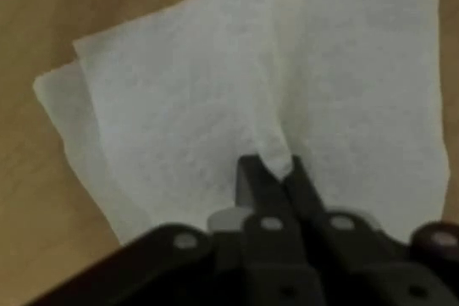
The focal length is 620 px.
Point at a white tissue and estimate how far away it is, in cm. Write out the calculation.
Position in the image: (168, 107)
Endpoints: (39, 99), (440, 84)
Apparent size = √((440 - 39)² + (99 - 84)²) = 401 px
Actual size ≈ 11.5 cm
Depth = focal length · actual size / apparent size = 620 · 11.5 / 401 = 17.8 cm
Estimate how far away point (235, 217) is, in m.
0.142
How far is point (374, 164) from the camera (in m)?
0.178
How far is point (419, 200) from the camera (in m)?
0.182
